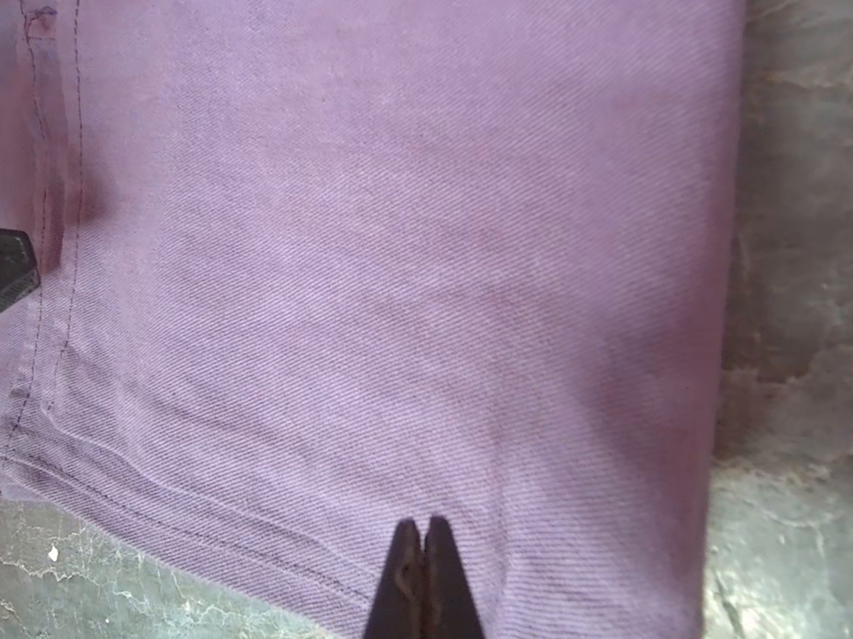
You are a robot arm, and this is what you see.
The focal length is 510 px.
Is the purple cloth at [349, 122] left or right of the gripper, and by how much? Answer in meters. Looks like 0.018 meters to the left.
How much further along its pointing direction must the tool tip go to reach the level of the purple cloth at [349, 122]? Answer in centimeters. 9.5 centimeters ahead.
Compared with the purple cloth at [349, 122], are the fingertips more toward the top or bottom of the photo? The fingertips are nearer the bottom of the photo than the purple cloth at [349, 122].
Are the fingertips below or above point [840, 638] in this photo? The fingertips appear above point [840, 638] in the photo.
